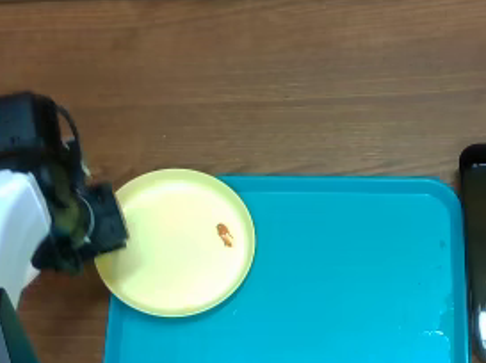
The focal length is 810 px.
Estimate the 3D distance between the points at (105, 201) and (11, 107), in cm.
14.5
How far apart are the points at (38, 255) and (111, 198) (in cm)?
9.4
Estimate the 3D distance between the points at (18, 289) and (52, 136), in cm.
22.9
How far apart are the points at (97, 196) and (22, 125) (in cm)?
13.1
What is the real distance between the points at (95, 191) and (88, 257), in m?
0.069
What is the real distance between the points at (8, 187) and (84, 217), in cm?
17.9
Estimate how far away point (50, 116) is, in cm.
76.1
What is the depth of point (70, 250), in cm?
81.9
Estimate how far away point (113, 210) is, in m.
0.839
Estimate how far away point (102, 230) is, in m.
0.836
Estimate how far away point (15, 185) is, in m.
0.620
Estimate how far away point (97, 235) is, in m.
0.835
